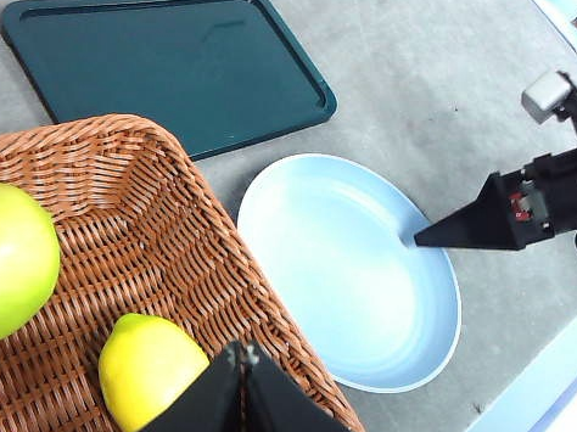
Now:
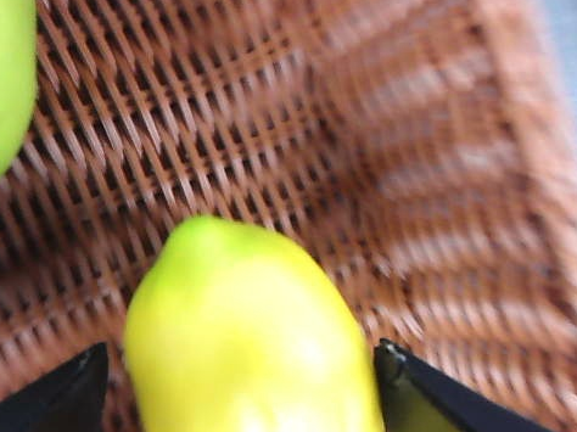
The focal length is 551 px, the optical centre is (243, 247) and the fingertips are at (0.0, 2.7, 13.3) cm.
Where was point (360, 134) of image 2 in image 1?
[188, 294]
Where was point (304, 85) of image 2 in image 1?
[160, 279]
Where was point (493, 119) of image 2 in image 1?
[233, 270]
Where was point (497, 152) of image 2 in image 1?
[238, 282]
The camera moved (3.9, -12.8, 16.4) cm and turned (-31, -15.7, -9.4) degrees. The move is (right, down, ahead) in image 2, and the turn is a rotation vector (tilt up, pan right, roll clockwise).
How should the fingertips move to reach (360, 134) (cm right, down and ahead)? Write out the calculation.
Match in image 1: (188, 294)
Lens distortion: small
Without the rotation = (188, 294) rotated by (31, 15.7, 9.4) degrees = (365, -23)
Disparity in y = -23 - 134 = -157 px
Pixels from centre = -23 - 247 = -270 px
Depth = (focal length × move down - pixels from centre × move ahead) / disparity = (551 × (-12.8) - (-270) × 16.4) / (-157) = (-7052.8 - (-4428)) / (-157) = -2624.8 / (-157) = 16.7 cm
Right of the camera = (x - centre x) × depth / focal length = (360 - 243) × 16.7 / 551 = 3.5 cm
Down from the camera = (y - centre y) × depth / focal length = (134 - 247) × 16.7 / 551 = -3.4 cm
Offset = (right, down, depth) - fingertips = (3.5, -3.4, 16.7) - (0.0, 2.7, 13.3) = (3.5, -6.1, 3.4) cm
Between the fingers? no
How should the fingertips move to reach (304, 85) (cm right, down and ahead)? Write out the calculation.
Match in image 1: (160, 279)
Lens distortion: small
Without the rotation = (160, 279) rotated by (31, 15.7, 9.4) degrees = (337, -45)
Disparity in y = -45 - 85 = -130 px
Pixels from centre = -45 - 247 = -292 px
Depth = (focal length × move down - pixels from centre × move ahead) / disparity = (551 × (-12.8) - (-292) × 16.4) / (-130) = (-7052.8 - (-4788.8)) / (-130) = -2264 / (-130) = 17.4 cm
Right of the camera = (x - centre x) × depth / focal length = (304 - 243) × 17.4 / 551 = 1.9 cm
Down from the camera = (y - centre y) × depth / focal length = (85 - 247) × 17.4 / 551 = -5.1 cm
Offset = (right, down, depth) - fingertips = (1.9, -5.1, 17.4) - (0.0, 2.7, 13.3) = (1.9, -7.8, 4.1) cm
Between the fingers? no
